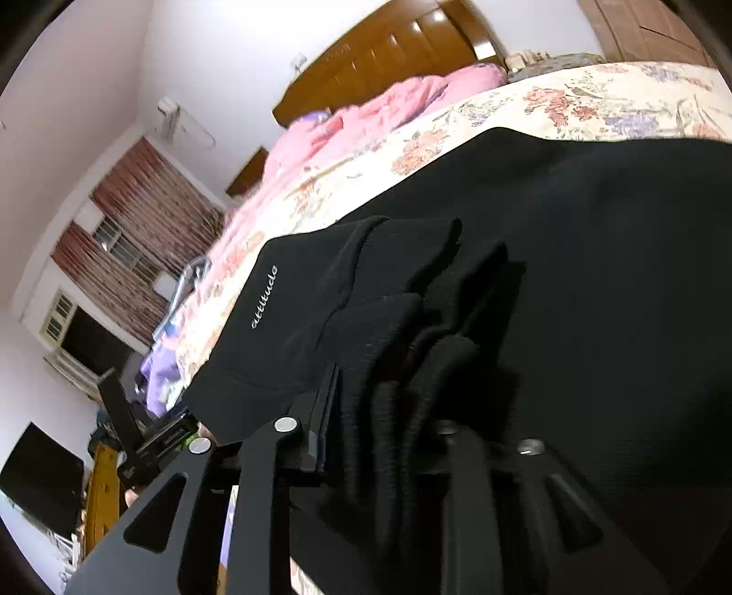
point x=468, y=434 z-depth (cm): 7.3
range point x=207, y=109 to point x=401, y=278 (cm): 345.4
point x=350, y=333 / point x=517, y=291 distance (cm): 7.6
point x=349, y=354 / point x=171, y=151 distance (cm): 483.3
